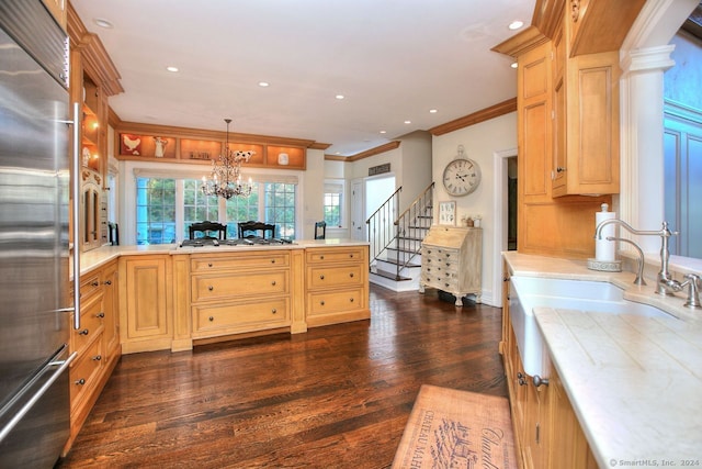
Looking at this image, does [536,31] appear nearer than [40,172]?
No

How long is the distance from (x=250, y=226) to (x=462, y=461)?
4090 mm

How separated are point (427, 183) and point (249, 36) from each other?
4.56 m

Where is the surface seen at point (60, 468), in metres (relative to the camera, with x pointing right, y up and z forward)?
(-1.36, -1.10, 1.67)

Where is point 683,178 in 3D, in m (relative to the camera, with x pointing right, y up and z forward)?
(2.47, 0.42, 2.65)

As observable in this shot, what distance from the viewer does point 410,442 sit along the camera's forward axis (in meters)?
1.88

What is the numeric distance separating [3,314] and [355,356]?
2370mm

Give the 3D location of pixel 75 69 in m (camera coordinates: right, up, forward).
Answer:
(-2.21, 1.32, 2.85)

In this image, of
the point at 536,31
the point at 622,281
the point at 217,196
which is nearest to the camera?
the point at 622,281

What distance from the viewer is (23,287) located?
3.90 feet

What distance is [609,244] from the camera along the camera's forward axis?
2074 mm

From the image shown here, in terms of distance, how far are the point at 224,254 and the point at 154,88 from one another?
86.9 inches

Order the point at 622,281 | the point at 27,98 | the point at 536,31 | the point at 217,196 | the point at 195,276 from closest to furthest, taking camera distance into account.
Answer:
the point at 27,98 < the point at 622,281 < the point at 536,31 < the point at 195,276 < the point at 217,196

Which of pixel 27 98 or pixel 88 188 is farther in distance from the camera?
pixel 88 188

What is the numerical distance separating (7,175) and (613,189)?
287 cm

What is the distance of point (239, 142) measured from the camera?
20.9 feet

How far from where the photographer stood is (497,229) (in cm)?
471

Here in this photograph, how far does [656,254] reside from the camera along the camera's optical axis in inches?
75.2

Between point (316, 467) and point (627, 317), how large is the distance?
4.77 ft

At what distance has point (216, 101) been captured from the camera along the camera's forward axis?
448 centimetres

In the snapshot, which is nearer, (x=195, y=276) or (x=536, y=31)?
(x=536, y=31)

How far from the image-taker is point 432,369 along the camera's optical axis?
2760 millimetres

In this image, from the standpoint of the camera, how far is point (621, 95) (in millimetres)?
2127
